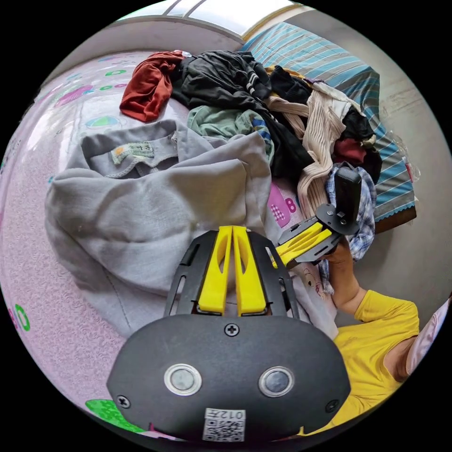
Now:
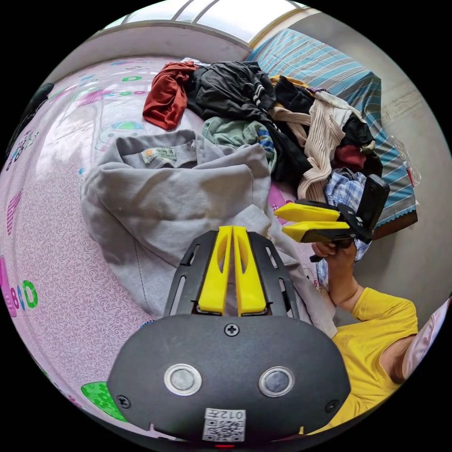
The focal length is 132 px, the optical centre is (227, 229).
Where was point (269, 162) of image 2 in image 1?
[267, 156]
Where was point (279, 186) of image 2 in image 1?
[277, 182]
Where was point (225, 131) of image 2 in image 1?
[215, 121]
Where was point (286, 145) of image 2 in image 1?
[284, 136]
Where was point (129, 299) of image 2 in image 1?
[110, 328]
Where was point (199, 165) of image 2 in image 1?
[180, 163]
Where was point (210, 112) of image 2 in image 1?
[197, 101]
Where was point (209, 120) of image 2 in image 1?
[195, 109]
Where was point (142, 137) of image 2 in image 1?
[113, 133]
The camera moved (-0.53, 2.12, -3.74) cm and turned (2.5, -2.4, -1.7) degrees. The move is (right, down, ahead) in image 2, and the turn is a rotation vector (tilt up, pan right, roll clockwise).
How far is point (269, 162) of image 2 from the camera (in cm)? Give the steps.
In image 1: (267, 156)
Lens distortion: too large to triangulate
Estimated depth: about 30.1 cm
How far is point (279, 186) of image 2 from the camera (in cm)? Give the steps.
In image 1: (277, 182)
Lens distortion: small
Without the rotation = (277, 182) rotated by (-2.5, 2.4, 1.7) degrees = (284, 189)
Disparity in x = 284 - 279 = 5 px, too small to triangulate
Estimated depth: about 32.1 cm
